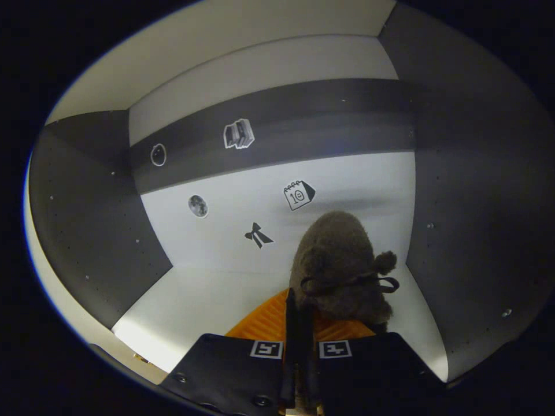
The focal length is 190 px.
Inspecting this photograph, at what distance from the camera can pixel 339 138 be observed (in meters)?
0.20

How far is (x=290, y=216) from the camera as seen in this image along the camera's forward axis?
0.26 meters

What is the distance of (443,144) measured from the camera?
117 millimetres

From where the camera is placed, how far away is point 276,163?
23.4 centimetres

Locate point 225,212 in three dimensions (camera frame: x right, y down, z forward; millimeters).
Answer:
(-80, 7, 277)

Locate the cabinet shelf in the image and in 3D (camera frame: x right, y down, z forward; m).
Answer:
(200, 307), at (-0.129, 0.176, 0.237)

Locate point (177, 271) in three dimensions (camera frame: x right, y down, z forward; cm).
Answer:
(-22.6, 15.5, 34.5)

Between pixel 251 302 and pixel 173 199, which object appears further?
pixel 173 199

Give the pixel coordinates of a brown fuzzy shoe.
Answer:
(341, 265)

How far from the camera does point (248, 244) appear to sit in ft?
0.95

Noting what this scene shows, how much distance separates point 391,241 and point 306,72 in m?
0.30

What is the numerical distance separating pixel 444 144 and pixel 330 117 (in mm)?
140

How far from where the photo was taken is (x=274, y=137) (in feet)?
0.73

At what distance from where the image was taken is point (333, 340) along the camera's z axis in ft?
0.22

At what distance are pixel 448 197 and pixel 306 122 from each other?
19.2cm

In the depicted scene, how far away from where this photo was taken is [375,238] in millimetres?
240

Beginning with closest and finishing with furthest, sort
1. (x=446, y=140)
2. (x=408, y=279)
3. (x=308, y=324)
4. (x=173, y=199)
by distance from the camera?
(x=308, y=324) < (x=446, y=140) < (x=408, y=279) < (x=173, y=199)

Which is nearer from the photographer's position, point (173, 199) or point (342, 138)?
point (342, 138)

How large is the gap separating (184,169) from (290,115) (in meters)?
0.19
